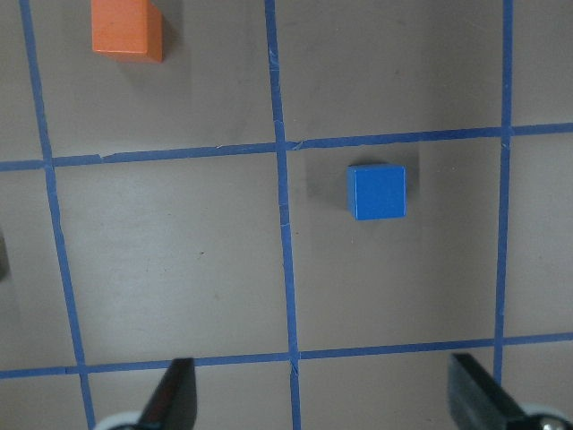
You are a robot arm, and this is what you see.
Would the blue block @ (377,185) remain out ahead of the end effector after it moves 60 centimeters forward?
nope

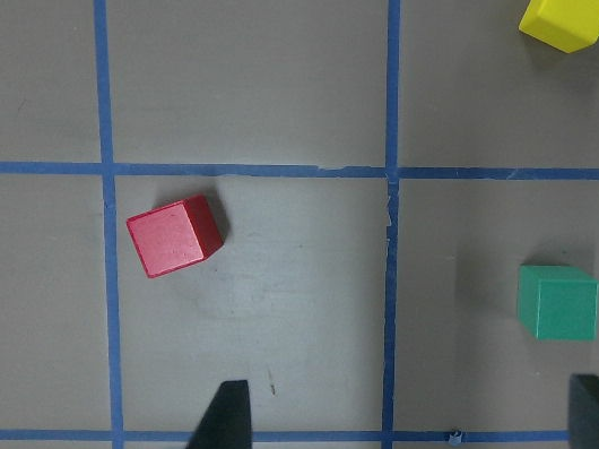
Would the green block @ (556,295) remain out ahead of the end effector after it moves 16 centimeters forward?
yep

